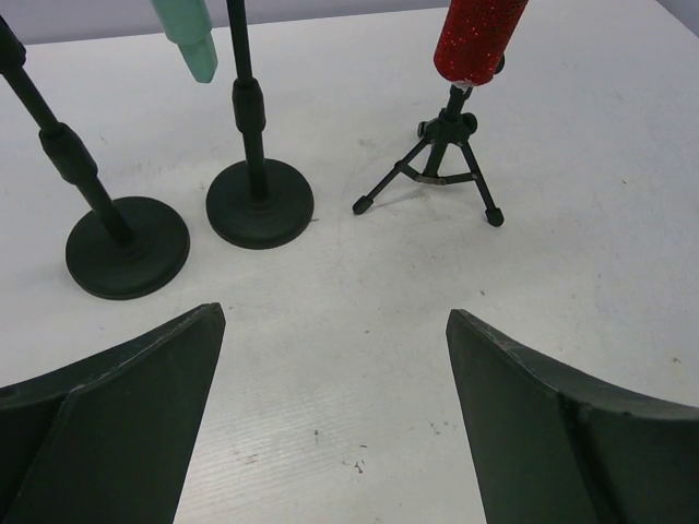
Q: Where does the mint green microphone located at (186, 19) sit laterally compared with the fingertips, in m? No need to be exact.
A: 0.10 meters left
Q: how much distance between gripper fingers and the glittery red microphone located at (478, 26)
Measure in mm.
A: Roughly 183 millimeters
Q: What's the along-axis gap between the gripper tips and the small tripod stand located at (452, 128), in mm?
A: Roughly 268 millimeters
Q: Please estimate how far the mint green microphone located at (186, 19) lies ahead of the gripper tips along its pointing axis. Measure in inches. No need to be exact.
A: Roughly 8 inches
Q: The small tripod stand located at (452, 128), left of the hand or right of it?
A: Right
